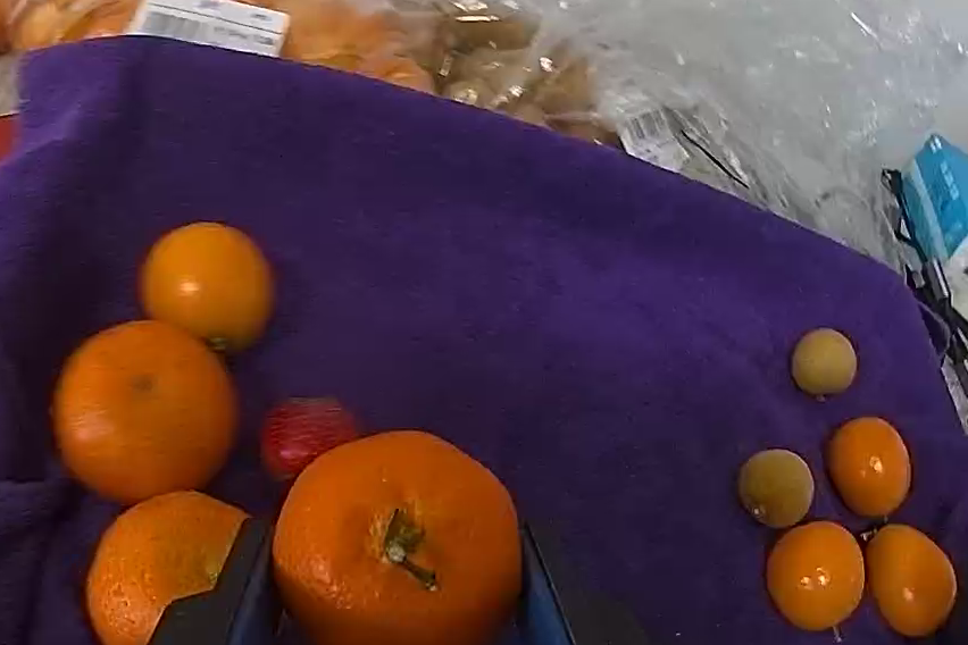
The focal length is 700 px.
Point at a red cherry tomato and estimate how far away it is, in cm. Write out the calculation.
Position in the image: (306, 434)
Endpoints: (262, 457), (341, 404)
Span in pixels = √((341 - 262)² + (457 - 404)²) = 95 px
Real span ≈ 2.1 cm
Distance = focal length · real span / span in pixels = 700 · 2.1 / 95 = 15.5 cm
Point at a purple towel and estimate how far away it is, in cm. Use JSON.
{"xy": [522, 278], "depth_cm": 22.2}
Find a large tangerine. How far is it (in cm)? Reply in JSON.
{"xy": [397, 556], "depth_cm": 9.5}
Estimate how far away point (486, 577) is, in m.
0.098
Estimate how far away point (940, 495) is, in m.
0.202
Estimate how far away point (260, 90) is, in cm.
20.1
